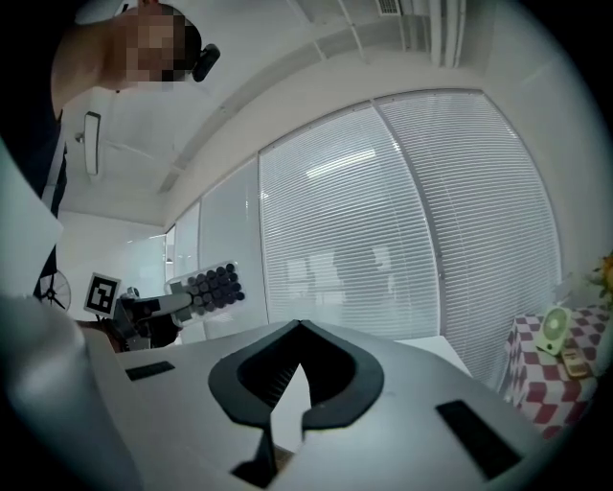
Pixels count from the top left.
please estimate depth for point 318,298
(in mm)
Roughly 768 mm from the viewpoint.
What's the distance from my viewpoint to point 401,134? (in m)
Roughly 0.616 m.
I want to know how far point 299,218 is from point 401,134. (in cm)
approx 78.5 cm
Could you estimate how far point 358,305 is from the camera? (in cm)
I'd say 68.0 cm.
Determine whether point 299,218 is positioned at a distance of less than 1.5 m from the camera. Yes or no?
yes
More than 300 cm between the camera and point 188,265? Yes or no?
no
